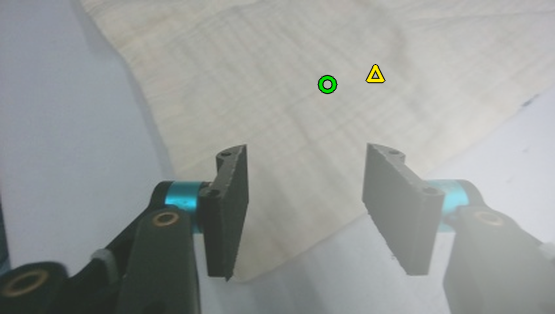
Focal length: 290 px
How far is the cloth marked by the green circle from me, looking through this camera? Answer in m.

0.153 m.

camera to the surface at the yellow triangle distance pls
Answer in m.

Around 0.155 m.

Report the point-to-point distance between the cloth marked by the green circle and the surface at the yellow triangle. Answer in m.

0.027 m

